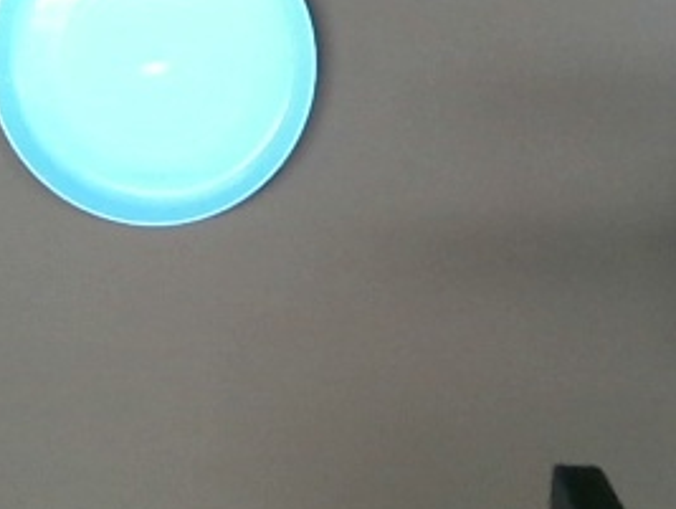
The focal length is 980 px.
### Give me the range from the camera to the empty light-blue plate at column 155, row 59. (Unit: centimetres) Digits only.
55.5

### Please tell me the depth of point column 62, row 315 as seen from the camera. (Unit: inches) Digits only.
23.5

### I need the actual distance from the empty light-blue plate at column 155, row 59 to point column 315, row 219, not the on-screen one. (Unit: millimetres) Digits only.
132

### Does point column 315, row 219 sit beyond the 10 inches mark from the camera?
Yep.

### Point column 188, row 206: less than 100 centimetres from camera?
Yep.

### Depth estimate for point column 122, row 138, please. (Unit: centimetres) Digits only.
56.6

